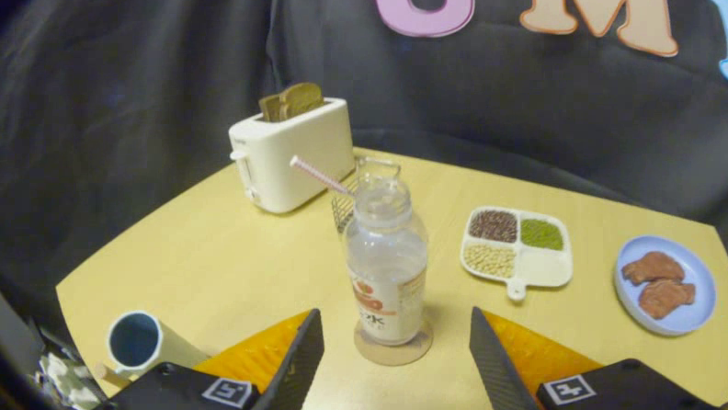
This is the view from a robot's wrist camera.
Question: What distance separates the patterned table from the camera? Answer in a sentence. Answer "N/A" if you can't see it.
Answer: N/A

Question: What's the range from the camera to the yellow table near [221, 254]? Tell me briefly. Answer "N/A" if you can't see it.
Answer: Close to 44.5 cm.

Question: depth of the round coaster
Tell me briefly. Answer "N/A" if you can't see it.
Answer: Estimated at 28.0 cm.

